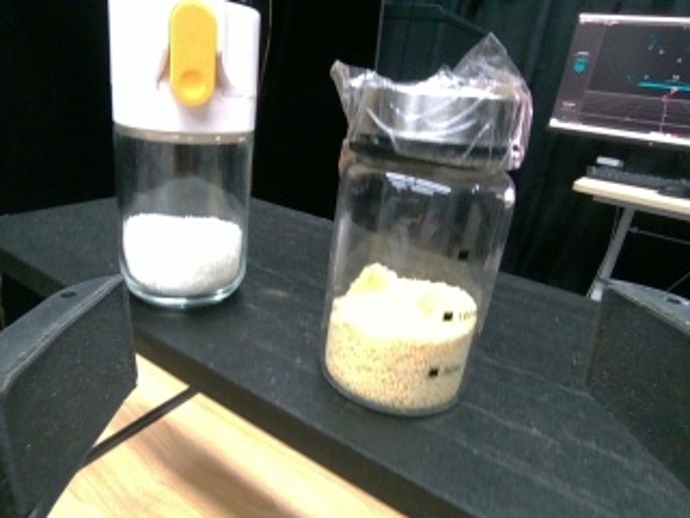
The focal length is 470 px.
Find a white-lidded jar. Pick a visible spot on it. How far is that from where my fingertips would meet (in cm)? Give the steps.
Where the fingertips would meet: pixel (353, 286), depth ~ 11.2 cm
White-lidded jar: pixel (184, 42), depth ~ 15.9 cm
Forward = object depth - fingertip depth = 15.9 - 11.2 = 4.7 cm
Right of the fingertips ~ -5.4 cm
Down from the fingertips ~ -8.0 cm
Straight-line distance = sqrt(forward**2 + right**2 + down**2) = sqrt(4.7**2 + (-5.4)**2 + (-8.0)**2) = 10.7 cm
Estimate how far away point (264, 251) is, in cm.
29.9
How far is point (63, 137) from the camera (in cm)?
112.6
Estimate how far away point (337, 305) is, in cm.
16.5
